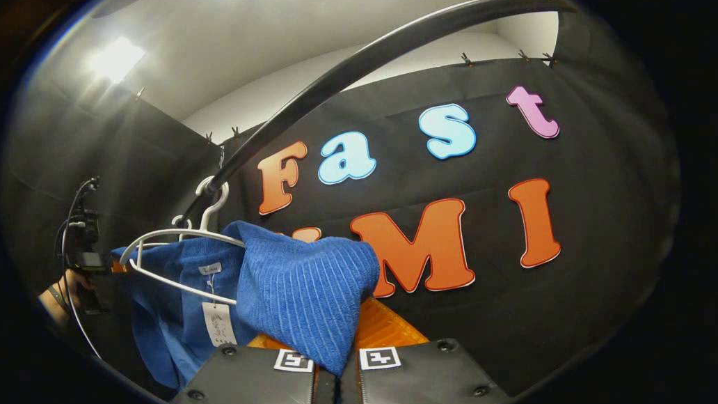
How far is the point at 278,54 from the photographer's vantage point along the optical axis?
1489 mm

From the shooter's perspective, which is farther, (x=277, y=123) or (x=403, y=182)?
(x=403, y=182)

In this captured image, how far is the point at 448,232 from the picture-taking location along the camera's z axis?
2.092ft

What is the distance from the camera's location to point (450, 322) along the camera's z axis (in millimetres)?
546

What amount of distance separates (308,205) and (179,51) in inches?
84.06

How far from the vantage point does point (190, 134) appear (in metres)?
0.916

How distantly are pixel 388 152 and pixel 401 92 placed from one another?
35.8 cm

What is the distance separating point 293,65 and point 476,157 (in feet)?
6.129

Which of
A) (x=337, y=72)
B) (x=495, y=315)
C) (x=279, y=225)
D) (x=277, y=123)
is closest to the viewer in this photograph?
(x=337, y=72)

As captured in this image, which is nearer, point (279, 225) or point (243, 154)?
point (243, 154)

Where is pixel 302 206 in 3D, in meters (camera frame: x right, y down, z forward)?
(-0.217, 0.021, 0.833)

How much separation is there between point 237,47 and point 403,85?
5.290 feet

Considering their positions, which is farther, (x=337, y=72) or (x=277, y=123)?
(x=277, y=123)

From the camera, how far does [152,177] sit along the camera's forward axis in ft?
2.230

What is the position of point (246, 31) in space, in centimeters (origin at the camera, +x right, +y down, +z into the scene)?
(-88.4, -161.0, 113.4)

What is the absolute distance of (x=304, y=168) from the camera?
889 mm

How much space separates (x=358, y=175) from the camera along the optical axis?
0.801 meters

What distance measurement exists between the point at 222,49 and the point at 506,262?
249.0 centimetres

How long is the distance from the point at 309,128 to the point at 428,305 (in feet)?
3.101

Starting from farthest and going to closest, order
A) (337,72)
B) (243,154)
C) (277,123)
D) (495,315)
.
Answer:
1. (495,315)
2. (243,154)
3. (277,123)
4. (337,72)

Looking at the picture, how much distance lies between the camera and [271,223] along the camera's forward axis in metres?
0.843

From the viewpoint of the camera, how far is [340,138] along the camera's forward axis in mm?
885

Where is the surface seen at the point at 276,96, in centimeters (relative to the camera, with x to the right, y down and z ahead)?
(-64.1, -95.6, 150.1)
